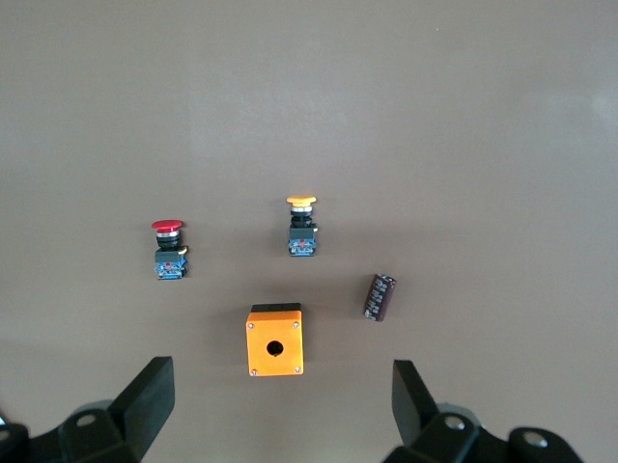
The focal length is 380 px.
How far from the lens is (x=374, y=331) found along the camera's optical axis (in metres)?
0.552

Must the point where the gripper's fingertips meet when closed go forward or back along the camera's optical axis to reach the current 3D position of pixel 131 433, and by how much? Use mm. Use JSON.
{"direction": "back", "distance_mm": 48}

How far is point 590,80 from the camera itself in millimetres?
496

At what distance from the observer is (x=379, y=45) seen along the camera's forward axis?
18.91 inches

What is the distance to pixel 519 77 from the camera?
492 mm

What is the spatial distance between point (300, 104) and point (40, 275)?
0.436 meters

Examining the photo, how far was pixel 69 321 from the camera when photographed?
0.536 m

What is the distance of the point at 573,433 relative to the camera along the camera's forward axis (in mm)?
594

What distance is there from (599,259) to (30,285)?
82.1 cm

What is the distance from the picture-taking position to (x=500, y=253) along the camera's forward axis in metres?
0.536

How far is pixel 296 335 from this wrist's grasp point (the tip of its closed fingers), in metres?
0.332

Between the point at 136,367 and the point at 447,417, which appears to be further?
the point at 136,367

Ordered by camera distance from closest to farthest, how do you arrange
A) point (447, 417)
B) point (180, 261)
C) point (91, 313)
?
1. point (447, 417)
2. point (180, 261)
3. point (91, 313)

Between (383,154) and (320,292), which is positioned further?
(320,292)

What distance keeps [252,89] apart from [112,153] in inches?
8.11

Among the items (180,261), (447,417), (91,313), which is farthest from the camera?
(91,313)

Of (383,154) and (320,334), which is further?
(320,334)

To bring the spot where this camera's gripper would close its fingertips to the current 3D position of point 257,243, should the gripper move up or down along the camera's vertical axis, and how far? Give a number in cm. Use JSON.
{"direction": "up", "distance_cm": 4.5}

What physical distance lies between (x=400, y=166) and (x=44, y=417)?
64.6 centimetres

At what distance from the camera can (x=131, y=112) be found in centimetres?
48.7

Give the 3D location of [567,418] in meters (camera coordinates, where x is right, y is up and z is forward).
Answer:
(0.407, -0.295, 0.589)

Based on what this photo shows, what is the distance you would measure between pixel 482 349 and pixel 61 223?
635 millimetres

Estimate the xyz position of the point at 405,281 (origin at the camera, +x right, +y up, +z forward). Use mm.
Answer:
(135, -70, 540)

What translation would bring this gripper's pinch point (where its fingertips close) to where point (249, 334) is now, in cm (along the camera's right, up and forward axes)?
(-7.0, -7.2, 32.2)

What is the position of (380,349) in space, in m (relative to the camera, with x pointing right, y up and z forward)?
(0.104, -0.175, 0.558)

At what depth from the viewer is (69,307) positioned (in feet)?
1.745

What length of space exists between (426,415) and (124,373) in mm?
563
